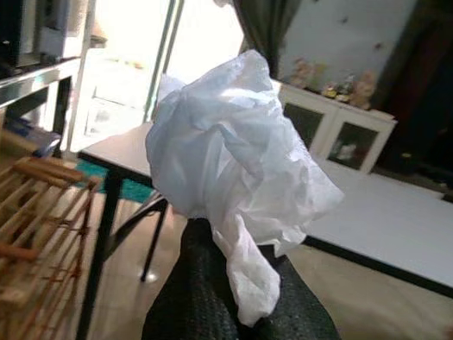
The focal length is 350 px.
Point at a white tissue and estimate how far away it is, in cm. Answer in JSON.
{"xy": [238, 168], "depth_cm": 8.2}
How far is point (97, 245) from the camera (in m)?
0.665
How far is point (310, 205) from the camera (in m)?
0.082
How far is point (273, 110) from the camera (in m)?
0.087
